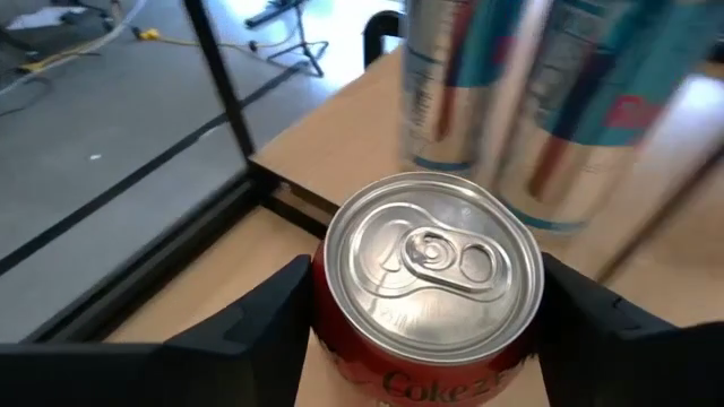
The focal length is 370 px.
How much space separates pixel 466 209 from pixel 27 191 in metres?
1.987

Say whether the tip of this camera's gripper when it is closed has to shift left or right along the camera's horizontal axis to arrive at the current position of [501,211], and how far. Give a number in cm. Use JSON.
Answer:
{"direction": "right", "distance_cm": 2.6}

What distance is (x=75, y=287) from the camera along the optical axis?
119.5cm

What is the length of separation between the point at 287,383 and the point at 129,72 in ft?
8.338

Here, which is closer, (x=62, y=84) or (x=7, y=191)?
(x=7, y=191)

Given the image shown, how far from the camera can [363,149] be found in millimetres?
234

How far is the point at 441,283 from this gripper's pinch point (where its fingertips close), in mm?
28

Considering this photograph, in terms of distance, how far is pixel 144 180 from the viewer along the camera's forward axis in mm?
1506

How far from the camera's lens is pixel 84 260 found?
4.125ft

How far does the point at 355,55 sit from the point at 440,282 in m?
2.346

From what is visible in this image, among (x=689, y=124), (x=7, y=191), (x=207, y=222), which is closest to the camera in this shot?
(x=207, y=222)

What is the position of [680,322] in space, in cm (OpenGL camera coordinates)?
(17.3, -6.4, -19.9)

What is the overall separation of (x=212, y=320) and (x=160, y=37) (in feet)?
9.320

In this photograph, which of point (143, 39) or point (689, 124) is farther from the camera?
point (143, 39)

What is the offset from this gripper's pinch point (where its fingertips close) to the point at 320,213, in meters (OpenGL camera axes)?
(-0.041, 0.015, -0.147)

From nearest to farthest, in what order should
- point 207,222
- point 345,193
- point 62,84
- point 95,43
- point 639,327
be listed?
1. point 639,327
2. point 345,193
3. point 207,222
4. point 62,84
5. point 95,43

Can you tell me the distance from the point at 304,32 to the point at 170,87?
3.206 feet

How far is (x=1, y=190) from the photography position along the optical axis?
1.491m

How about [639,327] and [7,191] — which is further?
[7,191]

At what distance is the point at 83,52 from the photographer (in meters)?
2.201

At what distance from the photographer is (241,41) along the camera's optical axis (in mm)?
2422

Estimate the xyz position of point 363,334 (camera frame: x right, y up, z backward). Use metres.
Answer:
(0.000, -0.027, -0.077)

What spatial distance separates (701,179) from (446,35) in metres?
0.248

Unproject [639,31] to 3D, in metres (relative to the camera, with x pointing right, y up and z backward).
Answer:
(0.079, 0.051, -0.104)

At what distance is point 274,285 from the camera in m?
0.083

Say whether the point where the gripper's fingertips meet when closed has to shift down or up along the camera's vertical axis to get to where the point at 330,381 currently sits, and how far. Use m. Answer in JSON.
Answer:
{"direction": "down", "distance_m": 0.071}

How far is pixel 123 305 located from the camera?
212mm
